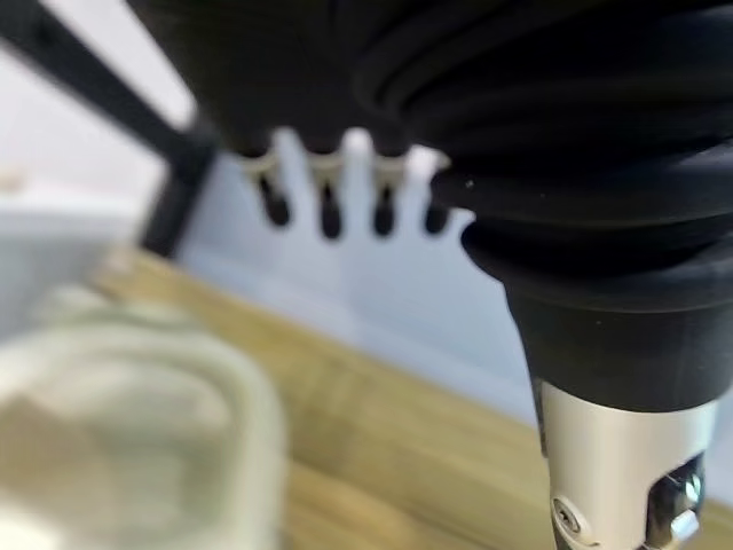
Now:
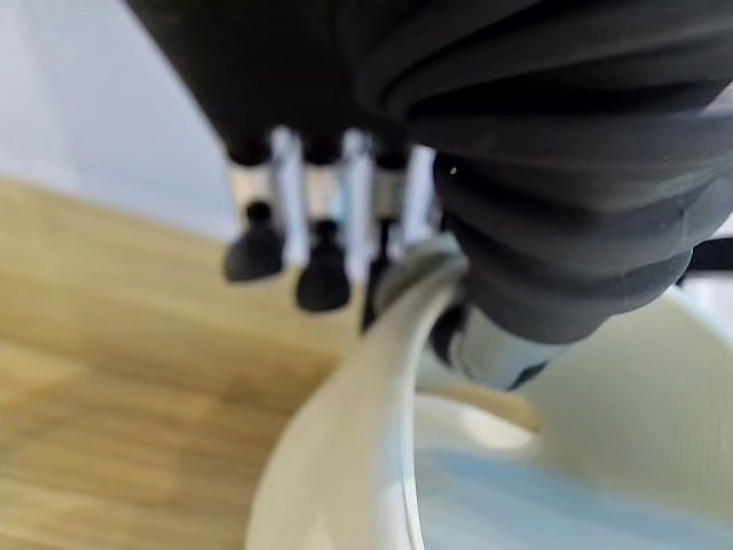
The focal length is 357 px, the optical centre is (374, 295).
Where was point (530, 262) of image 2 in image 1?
on the gripper
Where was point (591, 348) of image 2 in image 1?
out of view
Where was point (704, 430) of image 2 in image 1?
out of view
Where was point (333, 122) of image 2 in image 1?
on the gripper
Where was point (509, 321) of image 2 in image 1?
on the gripper
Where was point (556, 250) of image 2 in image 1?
on the gripper
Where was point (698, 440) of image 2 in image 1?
out of view
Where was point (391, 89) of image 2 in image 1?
on the gripper
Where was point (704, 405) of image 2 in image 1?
out of view
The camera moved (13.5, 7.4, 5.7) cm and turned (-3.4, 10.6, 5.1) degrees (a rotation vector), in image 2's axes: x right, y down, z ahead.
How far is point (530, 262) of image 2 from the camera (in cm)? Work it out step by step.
Same point in image 1: it moves with the camera, so can't triangulate
Depth by eye ≈ 7.4 cm
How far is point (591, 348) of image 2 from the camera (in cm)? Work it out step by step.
Same point in image 1: out of view, so can't triangulate
Depth by eye ≈ 15.6 cm
